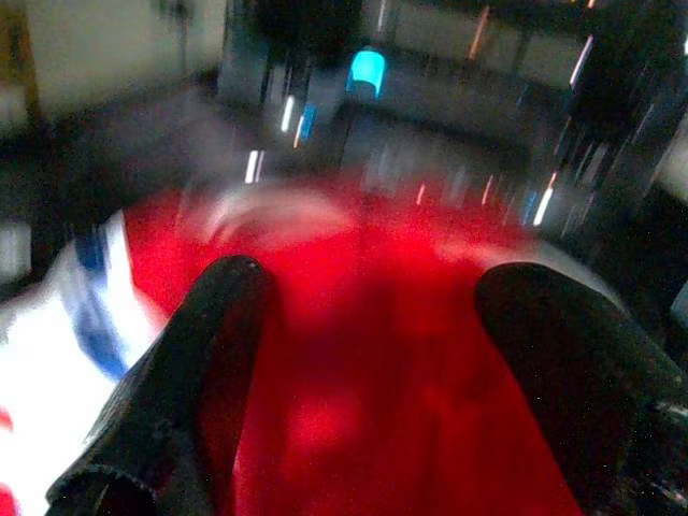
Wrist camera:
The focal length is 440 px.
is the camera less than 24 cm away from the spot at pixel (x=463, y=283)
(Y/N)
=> Y
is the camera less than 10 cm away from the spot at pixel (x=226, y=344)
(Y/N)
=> Y
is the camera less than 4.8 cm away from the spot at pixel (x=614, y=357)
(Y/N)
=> N
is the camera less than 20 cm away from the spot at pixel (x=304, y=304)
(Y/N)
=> Y
